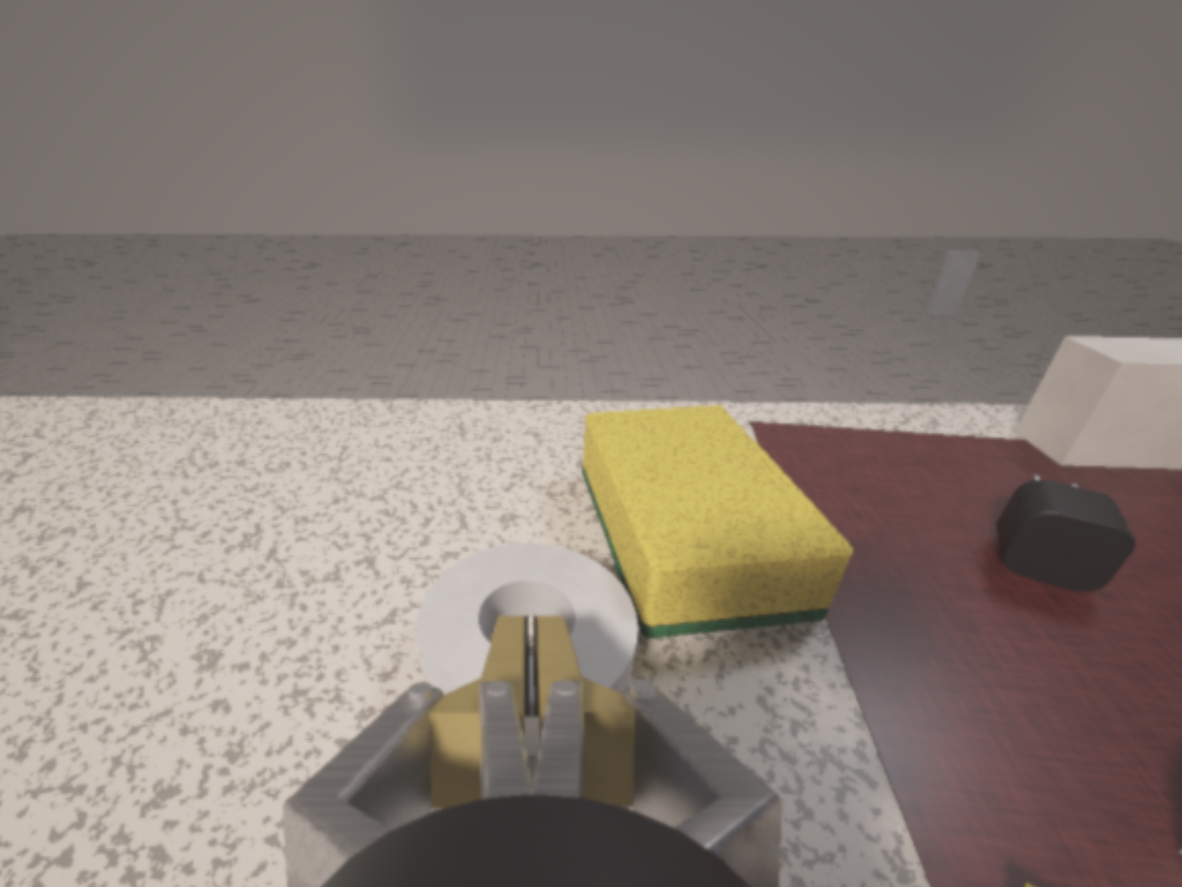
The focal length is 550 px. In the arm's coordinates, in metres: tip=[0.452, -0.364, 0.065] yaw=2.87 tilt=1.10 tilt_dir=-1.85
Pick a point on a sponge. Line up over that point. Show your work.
Sponge: at (706, 523)
Going straight down, the gripper lands at: (531, 680)
Gap right in the picture ≈ 0.063 m
Gap up in the picture ≈ 0.051 m
Picture right, in the arm's axes = (cos(yaw), sin(yaw)) = (cos(2.87), sin(2.87)) = (-0.963, 0.268)
Picture up, in the arm's axes = (-sin(yaw), cos(yaw)) = (-0.268, -0.963)
Move = gap right · picture right + gap up · picture up = 0.063 · (-0.963, 0.268) + 0.051 · (-0.268, -0.963) = (-0.074, -0.032) m
New position = tip + move = (0.452, -0.364) + (-0.074, -0.032) = (0.378, -0.396) m
Distance to move = √((-0.074)² + (-0.032)²) = 0.081 m
Lined up before moving (within 0.02 m)? 0.081 ≥ 0.02, so no
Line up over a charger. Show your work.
Charger: at (1062, 536)
Going straight down, the gripper lands at: (531, 680)
Gap right in the picture ≈ 0.201 m
Gap up in the picture ≈ 0.056 m
Picture right, in the arm's axes = (cos(yaw), sin(yaw)) = (cos(2.87), sin(2.87)) = (-0.963, 0.268)
Picture up, in the arm's axes = (-sin(yaw), cos(yaw)) = (-0.268, -0.963)
Move = gap right · picture right + gap up · picture up = 0.201 · (-0.963, 0.268) + 0.056 · (-0.268, -0.963) = (-0.209, 0.000) m
New position = tip + move = (0.452, -0.364) + (-0.209, 0.000) = (0.243, -0.364) m
Distance to move = √((-0.209)² + 0.000²) = 0.209 m
Lined up before moving (within 0.02 m)? 0.209 ≥ 0.02, so no
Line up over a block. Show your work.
Block: at (1109, 403)
Going straight down, the gripper lands at: (531, 680)
Gap right in the picture ≈ 0.287 m
Gap up in the picture ≈ 0.140 m
Picture right, in the arm's axes = (cos(yaw), sin(yaw)) = (cos(2.87), sin(2.87)) = (-0.963, 0.268)
Picture up, in the arm's axes = (-sin(yaw), cos(yaw)) = (-0.268, -0.963)
Move = gap right · picture right + gap up · picture up = 0.287 · (-0.963, 0.268) + 0.140 · (-0.268, -0.963) = (-0.314, -0.058) m
New position = tip + move = (0.452, -0.364) + (-0.314, -0.058) = (0.138, -0.422) m
Distance to move = √((-0.314)² + (-0.058)²) = 0.319 m
Lined up before moving (within 0.02 m)? 0.319 ≥ 0.02, so no
